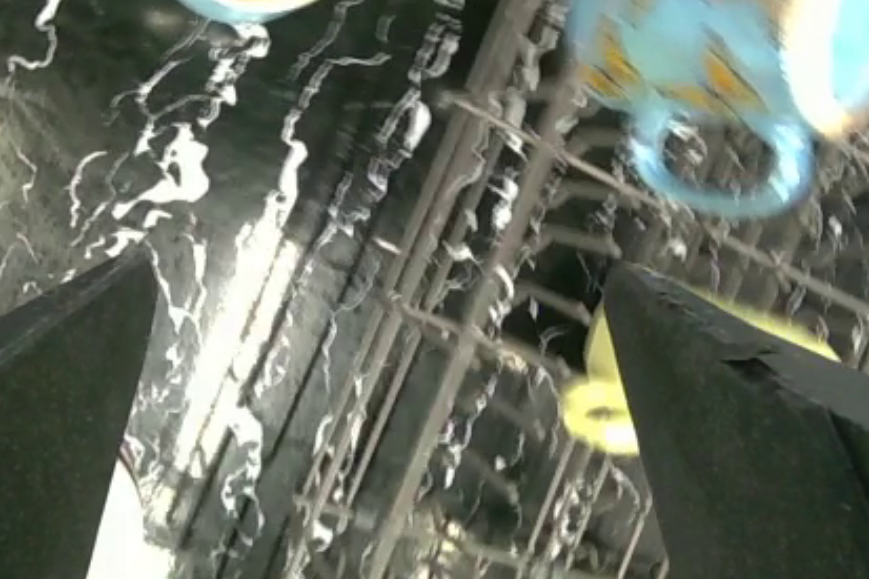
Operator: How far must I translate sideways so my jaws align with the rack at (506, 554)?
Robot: Looks like 7.2 centimeters right.
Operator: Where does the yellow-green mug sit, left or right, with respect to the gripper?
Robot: Right, no doubt.
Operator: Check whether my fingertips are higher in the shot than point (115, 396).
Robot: Yes.
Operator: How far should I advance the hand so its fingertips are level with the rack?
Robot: Roughly 6.4 centimeters.
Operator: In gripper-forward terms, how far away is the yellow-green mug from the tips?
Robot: Close to 9.3 centimeters.
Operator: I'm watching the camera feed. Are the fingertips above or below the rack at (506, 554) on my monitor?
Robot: The fingertips appear above the rack at (506, 554) in the photo.
